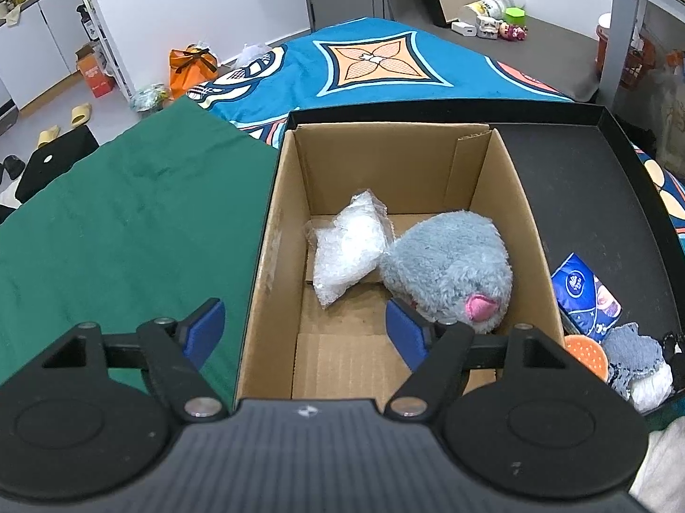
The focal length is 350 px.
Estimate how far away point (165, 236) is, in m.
0.334
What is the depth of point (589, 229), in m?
0.248
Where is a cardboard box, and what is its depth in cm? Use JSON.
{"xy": [405, 160], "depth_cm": 24.3}
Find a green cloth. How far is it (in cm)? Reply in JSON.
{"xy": [99, 245], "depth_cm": 34.1}
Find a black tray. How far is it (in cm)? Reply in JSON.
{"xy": [594, 188], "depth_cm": 27.1}
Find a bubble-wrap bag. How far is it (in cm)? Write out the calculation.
Location: (349, 245)
Endpoints: (312, 274), (386, 214)
Apparent size = √((386 − 312)² + (274 − 214)²) = 95 px
Real size ≈ 6.5 cm
Depth = focal length × real size / apparent size = 350 × 6.5 / 95 = 23.9 cm
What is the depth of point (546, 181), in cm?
28.8
